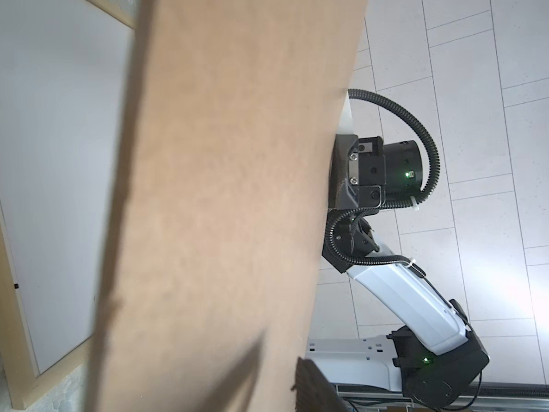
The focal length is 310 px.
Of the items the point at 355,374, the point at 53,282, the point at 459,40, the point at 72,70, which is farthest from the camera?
the point at 459,40

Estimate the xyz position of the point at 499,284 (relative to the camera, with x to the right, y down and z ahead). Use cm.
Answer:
(51.8, 16.9, 84.1)

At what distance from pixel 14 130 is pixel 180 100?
0.340 metres

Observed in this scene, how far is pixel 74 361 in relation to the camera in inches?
12.13

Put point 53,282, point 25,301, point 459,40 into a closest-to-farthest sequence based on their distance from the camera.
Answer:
point 25,301 < point 53,282 < point 459,40

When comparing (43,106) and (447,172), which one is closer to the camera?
(43,106)

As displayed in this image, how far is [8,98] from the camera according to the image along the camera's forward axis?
26.4 centimetres

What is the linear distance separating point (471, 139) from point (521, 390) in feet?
1.854

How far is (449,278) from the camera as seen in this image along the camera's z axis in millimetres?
856

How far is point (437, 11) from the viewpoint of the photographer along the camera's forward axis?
2.533ft

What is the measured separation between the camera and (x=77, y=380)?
0.309 metres

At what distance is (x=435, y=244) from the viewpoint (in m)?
0.850

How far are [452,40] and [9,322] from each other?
0.942 metres

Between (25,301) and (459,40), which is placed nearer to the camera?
(25,301)

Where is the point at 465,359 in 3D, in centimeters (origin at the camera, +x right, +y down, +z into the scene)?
(24.0, 18.4, 45.6)

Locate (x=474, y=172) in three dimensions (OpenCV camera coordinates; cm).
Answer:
(45.4, -7.4, 81.5)

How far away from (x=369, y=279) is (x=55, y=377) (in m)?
0.395

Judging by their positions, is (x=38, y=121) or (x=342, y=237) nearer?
(x=38, y=121)

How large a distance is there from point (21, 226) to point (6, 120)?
0.098 m

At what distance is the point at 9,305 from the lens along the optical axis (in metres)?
0.244

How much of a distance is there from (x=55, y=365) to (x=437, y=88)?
34.88 inches

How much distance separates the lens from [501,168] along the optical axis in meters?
0.804

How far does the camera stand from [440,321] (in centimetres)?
46.3
